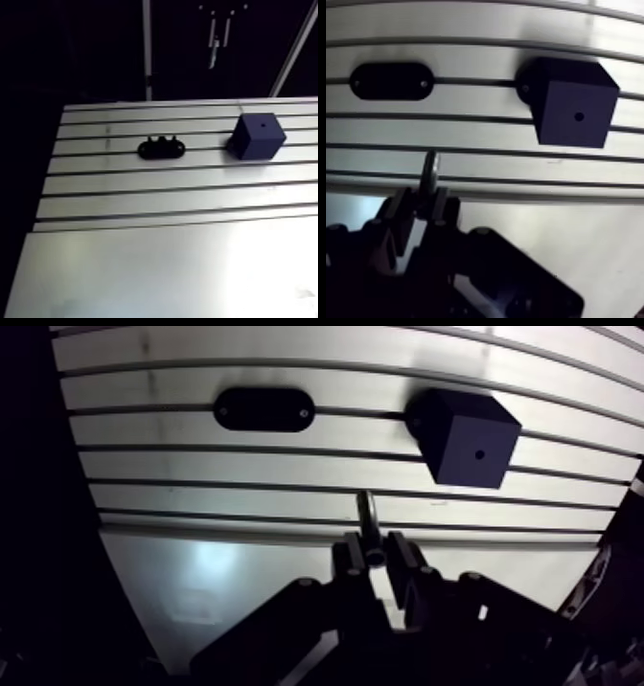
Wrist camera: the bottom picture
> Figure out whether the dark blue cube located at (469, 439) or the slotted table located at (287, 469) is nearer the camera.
the dark blue cube
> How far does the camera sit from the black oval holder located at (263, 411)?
13.8 inches
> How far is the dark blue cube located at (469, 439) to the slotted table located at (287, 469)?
8.0 inches
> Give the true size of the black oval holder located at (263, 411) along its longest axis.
4.1 inches
